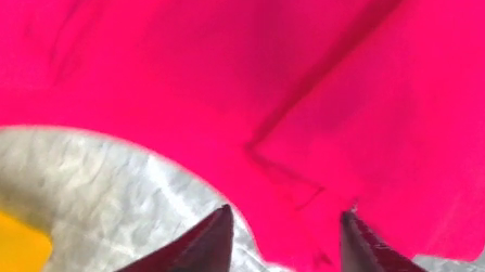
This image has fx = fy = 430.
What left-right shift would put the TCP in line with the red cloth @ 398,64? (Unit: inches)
right 1.9 inches
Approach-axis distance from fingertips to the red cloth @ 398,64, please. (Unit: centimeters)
7.3 centimeters
